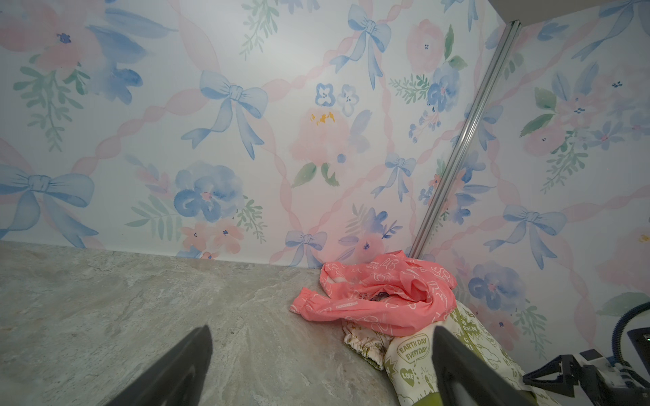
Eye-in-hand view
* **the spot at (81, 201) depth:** 44 cm.
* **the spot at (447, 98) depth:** 79 cm.
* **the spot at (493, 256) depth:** 74 cm.
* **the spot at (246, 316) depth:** 43 cm.
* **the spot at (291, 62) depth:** 54 cm.
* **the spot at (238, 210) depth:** 59 cm.
